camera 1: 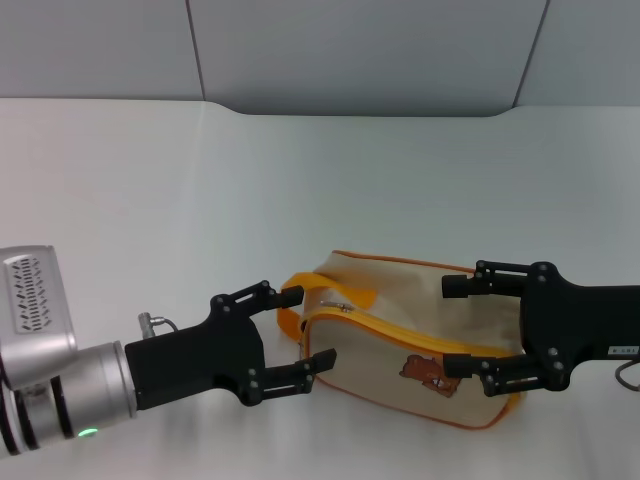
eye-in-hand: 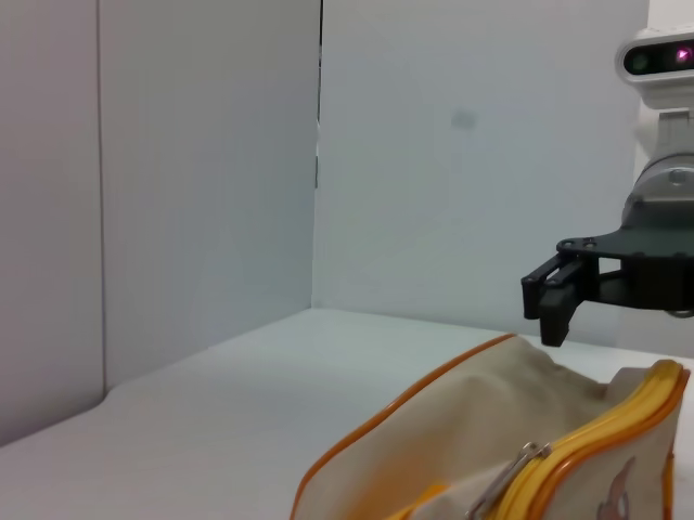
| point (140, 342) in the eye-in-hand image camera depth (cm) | 60 |
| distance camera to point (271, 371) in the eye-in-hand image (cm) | 63 |
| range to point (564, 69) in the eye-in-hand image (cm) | 78 |
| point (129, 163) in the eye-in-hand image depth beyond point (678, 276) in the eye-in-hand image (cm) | 30 |
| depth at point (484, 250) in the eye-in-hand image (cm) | 84 |
